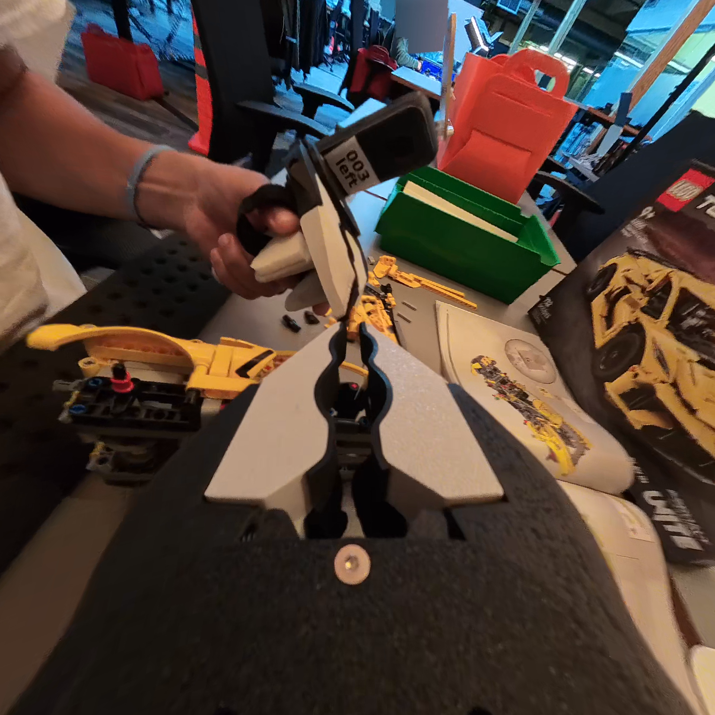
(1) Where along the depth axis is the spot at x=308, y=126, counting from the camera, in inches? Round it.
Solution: 31
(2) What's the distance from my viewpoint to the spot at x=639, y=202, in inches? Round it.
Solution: 38
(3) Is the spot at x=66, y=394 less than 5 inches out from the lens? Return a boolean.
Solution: False
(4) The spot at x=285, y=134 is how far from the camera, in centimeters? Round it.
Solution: 273
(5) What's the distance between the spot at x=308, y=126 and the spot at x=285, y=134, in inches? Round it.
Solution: 97
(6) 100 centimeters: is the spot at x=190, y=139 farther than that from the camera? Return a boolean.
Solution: True
